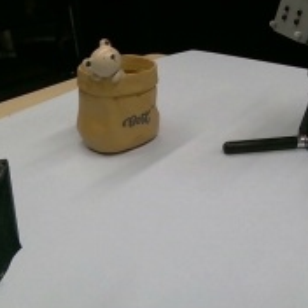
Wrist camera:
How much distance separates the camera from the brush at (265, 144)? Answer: The camera is 37.2 cm from the brush at (265, 144).
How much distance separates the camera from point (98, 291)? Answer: The camera is 22.9 cm from point (98, 291).
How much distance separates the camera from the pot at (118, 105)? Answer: The camera is 35.7 cm from the pot at (118, 105).
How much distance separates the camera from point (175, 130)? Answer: The camera is 42.5 cm from point (175, 130).
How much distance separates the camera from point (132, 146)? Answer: The camera is 38.1 cm from point (132, 146).
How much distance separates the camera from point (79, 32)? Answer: The camera is 197.4 cm from point (79, 32).
